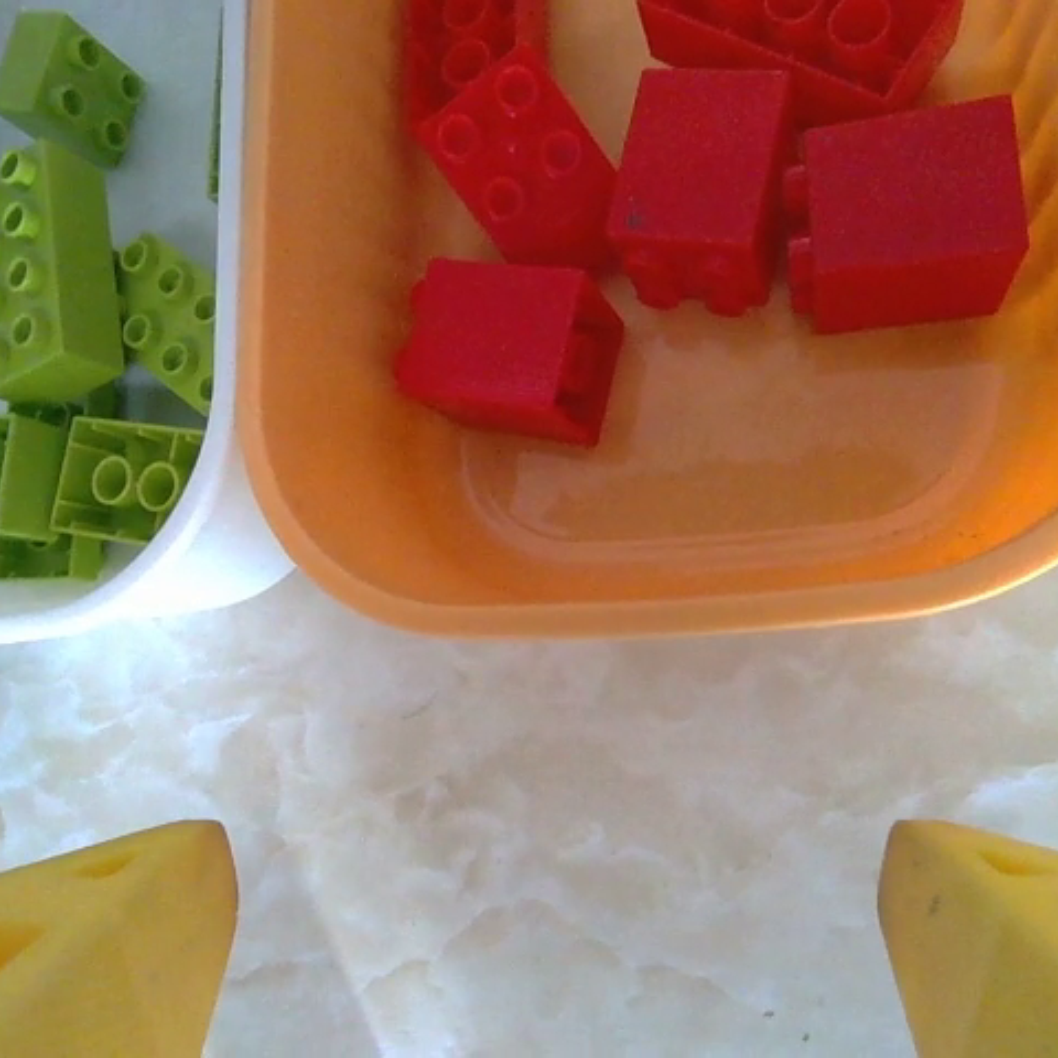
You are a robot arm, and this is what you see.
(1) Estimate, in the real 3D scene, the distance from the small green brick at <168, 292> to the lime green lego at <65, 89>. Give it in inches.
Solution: 3.0 in.
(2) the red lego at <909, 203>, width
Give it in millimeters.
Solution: 39 mm.
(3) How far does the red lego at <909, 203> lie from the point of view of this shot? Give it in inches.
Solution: 6.5 in.
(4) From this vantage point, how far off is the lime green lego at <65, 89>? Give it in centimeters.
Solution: 25.0 cm.
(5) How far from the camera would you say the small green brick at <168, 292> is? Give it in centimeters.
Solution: 23.5 cm.
